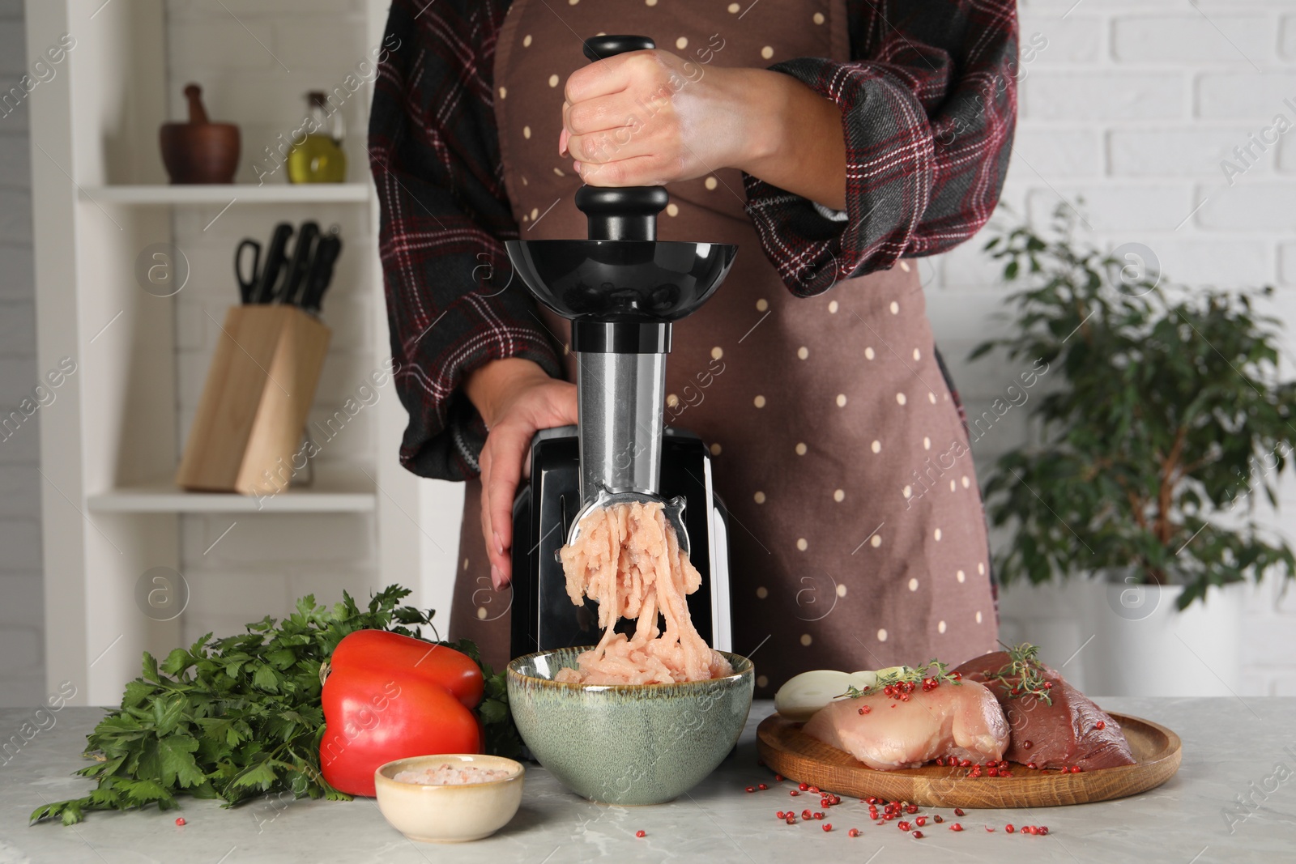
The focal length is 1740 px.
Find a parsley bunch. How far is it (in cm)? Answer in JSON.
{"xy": [245, 714], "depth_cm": 105.0}
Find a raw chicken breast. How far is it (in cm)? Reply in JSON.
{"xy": [917, 725], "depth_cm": 103.0}
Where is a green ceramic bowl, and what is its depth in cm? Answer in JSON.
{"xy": [628, 728], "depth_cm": 98.5}
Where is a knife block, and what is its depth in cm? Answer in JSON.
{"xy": [256, 402], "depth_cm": 218.9}
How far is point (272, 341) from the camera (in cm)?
217.7
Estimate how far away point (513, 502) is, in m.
1.248
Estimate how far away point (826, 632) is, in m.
1.370
